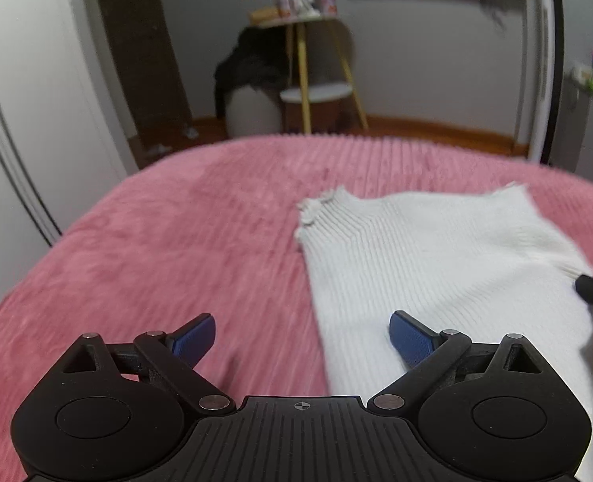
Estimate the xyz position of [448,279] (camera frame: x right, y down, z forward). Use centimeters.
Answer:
(9.0, 2.3, 16.0)

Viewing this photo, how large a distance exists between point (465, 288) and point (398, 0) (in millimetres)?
1618

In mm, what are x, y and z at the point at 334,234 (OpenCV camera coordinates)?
(27, -5, 208)

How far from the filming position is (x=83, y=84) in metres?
0.822

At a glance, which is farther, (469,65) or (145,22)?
(145,22)

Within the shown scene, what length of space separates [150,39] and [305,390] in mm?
2627

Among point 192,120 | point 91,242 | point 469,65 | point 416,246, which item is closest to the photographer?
point 416,246

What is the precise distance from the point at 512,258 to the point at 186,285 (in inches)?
9.91

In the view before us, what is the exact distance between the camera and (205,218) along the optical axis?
0.991 ft

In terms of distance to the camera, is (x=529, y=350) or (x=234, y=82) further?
(x=234, y=82)

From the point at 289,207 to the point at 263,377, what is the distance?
0.550 feet

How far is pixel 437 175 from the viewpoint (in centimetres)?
28.9

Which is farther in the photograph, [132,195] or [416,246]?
[132,195]

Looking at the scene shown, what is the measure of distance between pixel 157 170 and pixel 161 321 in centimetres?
30.9

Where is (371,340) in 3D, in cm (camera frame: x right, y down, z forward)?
(3.7, 5.0, 13.8)

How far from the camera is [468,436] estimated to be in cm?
4.3

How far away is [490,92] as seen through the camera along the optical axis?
116.8cm

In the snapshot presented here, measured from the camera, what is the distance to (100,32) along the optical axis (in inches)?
69.73

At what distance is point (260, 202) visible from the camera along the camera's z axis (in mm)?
303

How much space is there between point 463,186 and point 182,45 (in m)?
2.282

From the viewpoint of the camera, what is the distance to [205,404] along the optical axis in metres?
0.061

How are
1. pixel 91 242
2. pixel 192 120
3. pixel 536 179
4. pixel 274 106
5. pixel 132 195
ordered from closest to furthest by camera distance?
1. pixel 536 179
2. pixel 91 242
3. pixel 132 195
4. pixel 274 106
5. pixel 192 120

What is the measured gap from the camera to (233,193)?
324 mm
